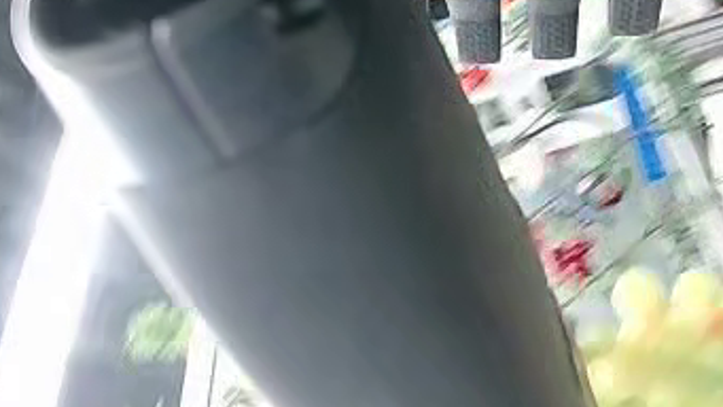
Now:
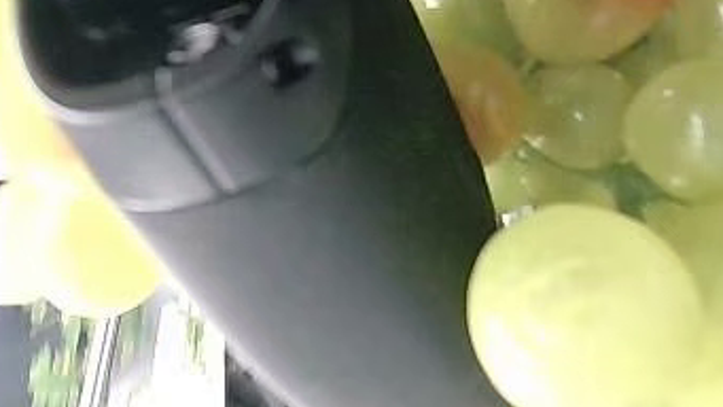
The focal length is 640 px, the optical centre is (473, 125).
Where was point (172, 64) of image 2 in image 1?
moved
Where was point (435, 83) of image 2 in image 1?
moved
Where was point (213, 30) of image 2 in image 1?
moved
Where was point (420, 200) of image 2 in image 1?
moved
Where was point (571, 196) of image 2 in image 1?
out of view
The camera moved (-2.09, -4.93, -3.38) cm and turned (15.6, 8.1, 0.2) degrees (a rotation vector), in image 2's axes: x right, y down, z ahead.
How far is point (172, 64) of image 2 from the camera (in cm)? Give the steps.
Match in image 1: it moved, so can't triangulate
Estimated depth ~ 5.1 cm
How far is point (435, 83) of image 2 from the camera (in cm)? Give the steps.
Match in image 1: it moved, so can't triangulate
Estimated depth ~ 6.6 cm
